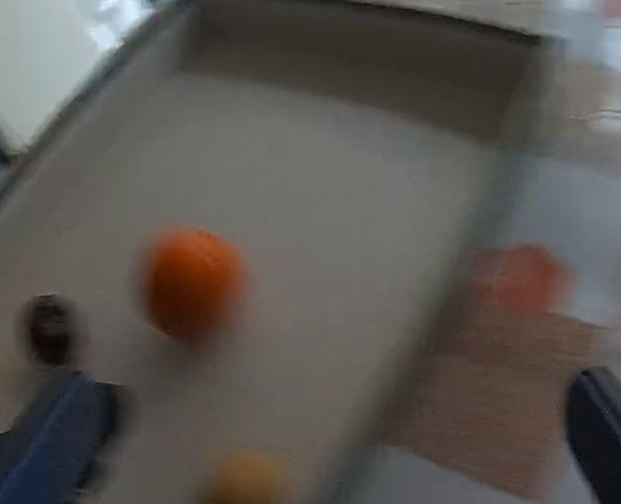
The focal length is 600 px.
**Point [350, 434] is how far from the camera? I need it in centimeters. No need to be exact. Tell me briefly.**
Relative to the camera, point [350, 434] sits at a depth of 19 cm.

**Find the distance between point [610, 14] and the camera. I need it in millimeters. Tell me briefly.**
In camera coordinates, point [610, 14] has a depth of 254 mm.

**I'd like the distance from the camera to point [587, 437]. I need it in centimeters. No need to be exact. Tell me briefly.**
Point [587, 437] is at a depth of 10 cm.

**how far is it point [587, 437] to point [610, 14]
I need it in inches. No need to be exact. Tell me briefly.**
The actual distance between point [587, 437] and point [610, 14] is close to 9 in.

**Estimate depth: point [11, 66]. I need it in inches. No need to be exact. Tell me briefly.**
Along the camera's viewing axis, point [11, 66] is 35 in out.

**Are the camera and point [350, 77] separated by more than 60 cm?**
No.

